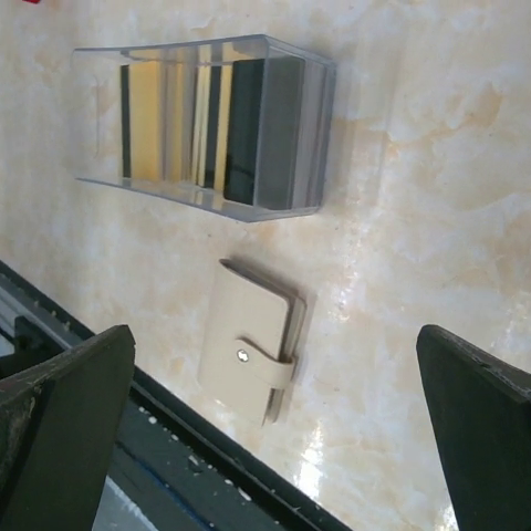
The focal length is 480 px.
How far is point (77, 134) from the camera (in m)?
0.48
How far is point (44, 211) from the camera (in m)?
0.55
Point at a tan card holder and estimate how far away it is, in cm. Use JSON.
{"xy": [257, 309], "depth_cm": 33.3}
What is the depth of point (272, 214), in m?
0.27
